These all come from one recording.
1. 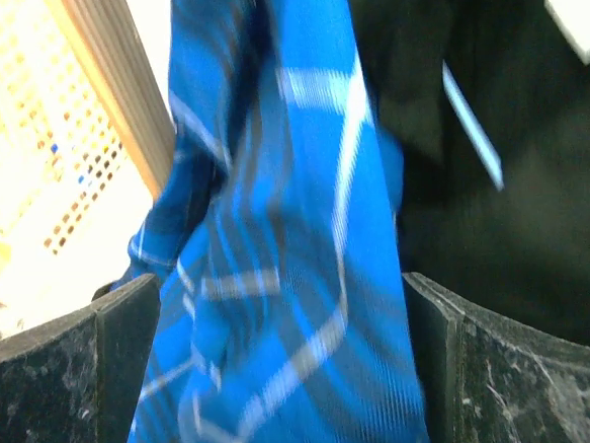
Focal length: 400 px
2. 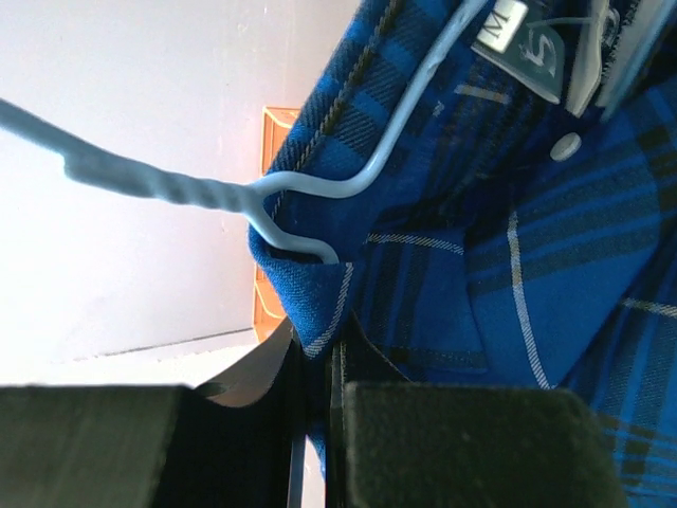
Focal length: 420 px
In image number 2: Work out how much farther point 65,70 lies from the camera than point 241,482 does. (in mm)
390 millimetres.

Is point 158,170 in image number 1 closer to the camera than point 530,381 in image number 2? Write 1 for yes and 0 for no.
0

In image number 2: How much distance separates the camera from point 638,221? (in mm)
159 millimetres.

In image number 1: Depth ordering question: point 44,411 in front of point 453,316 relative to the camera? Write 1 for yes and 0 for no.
1

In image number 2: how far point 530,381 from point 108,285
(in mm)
562 millimetres.

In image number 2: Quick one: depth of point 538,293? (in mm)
164 millimetres.

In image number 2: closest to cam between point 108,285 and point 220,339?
Point 108,285.

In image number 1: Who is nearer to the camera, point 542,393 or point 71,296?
Point 542,393.

